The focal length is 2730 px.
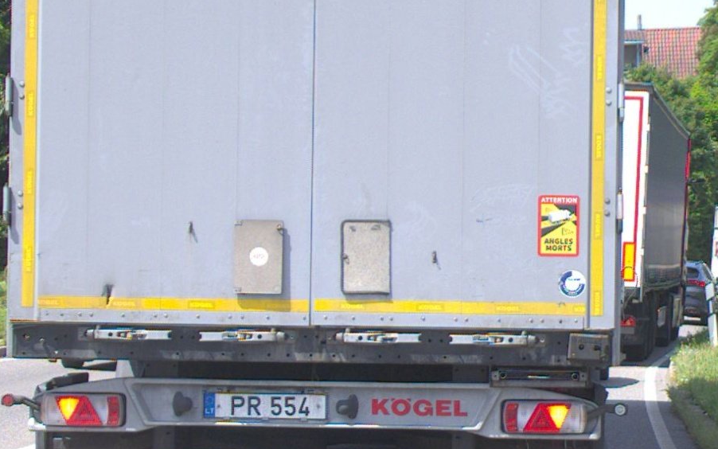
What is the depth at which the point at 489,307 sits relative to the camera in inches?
447

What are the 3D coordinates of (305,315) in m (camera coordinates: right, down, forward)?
(-0.22, 0.37, 11.26)

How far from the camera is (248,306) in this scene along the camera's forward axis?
11287 millimetres

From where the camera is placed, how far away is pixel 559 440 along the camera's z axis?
535 inches

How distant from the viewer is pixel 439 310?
36.6 ft

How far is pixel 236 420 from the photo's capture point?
1143 cm

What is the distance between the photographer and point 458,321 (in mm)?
11146

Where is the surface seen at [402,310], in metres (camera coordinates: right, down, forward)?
(0.18, 0.35, 11.19)

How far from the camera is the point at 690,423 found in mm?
24118

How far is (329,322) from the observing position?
11.3m

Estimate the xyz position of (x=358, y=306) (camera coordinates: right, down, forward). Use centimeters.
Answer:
(0, 34, 1123)

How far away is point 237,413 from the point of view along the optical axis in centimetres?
1143
